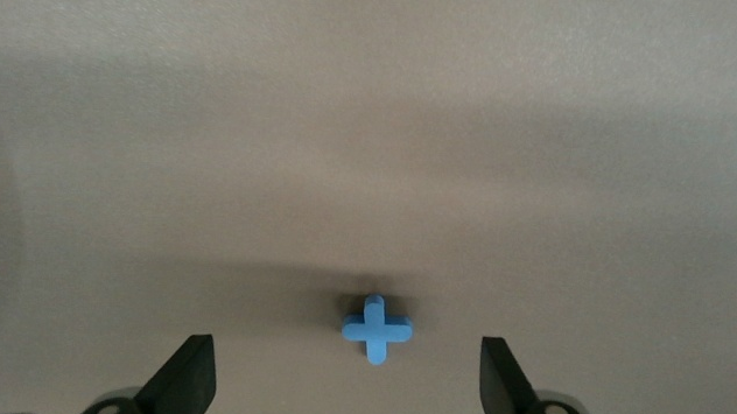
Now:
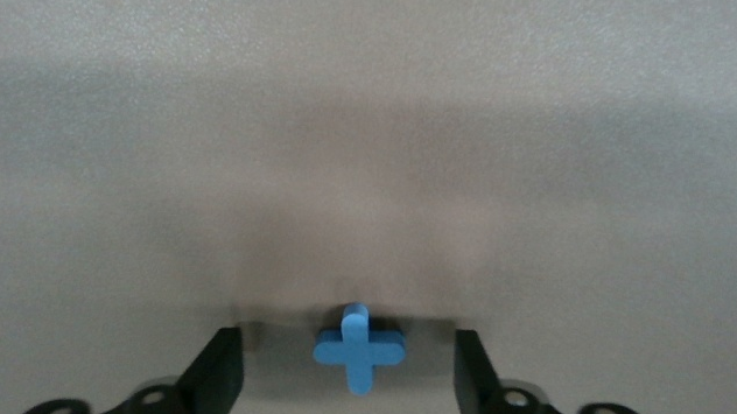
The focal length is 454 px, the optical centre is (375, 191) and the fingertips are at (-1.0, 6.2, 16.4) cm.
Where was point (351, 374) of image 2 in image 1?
[370, 349]
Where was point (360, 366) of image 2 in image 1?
[377, 343]
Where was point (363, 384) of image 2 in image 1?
[379, 356]
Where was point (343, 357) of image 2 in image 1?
[363, 335]
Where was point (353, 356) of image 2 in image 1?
[372, 335]
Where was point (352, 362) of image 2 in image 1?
[371, 339]
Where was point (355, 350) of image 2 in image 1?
[373, 330]
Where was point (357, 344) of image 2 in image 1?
[375, 326]
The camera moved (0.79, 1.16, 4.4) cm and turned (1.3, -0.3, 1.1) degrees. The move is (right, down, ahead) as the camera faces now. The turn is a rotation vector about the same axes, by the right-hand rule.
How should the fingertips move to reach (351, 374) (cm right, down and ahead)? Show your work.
Same point in image 1: (370, 349)
Lens distortion: small
With the camera's turn undone = (370, 349) rotated by (-1.3, 0.3, -1.1) degrees = (376, 361)
Parallax in x = 376 - 351 = 25 px
Pixels from centre = 376 - 375 = 1 px
Depth = (focal length * move right - pixels from centre * move ahead) / parallax = (454 * 0.79 - 1 * 4.4) / 25 = (358.66 - 4.4) / 25 = 354.26 / 25 = 14.2 cm
Right of the camera = (x - centre x) * depth / focal length = (351 - 375) * 14.2 / 454 = -0.8 cm
Down from the camera = (y - centre y) * depth / focal length = (374 - 191) * 14.2 / 454 = 5.7 cm
Offset = (right, down, depth) - fingertips = (-0.8, 5.7, 14.2) - (-1.0, 6.2, 16.4) = (0.2, -0.5, -2.2) cm
Would closing now pinch that exact spot? yes
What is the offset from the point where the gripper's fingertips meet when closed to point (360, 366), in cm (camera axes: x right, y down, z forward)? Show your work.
Same point in image 1: (377, 343)
Lens distortion: small
With the camera's turn undone = (377, 343) rotated by (-1.3, 0.3, -1.1) degrees = (382, 354)
Parallax in x = 382 - 360 = 22 px
Pixels from centre = 382 - 375 = 7 px
Depth = (focal length * move right - pixels from centre * move ahead) / parallax = (454 * 0.79 - 7 * 4.4) / 22 = (358.66 - 30.8) / 22 = 327.86 / 22 = 14.9 cm
Right of the camera = (x - centre x) * depth / focal length = (360 - 375) * 14.9 / 454 = -0.5 cm
Down from the camera = (y - centre y) * depth / focal length = (366 - 191) * 14.9 / 454 = 5.7 cm
Offset = (right, down, depth) - fingertips = (-0.5, 5.7, 14.9) - (-1.0, 6.2, 16.4) = (0.5, -0.5, -1.5) cm
Would closing now pinch that exact spot? yes
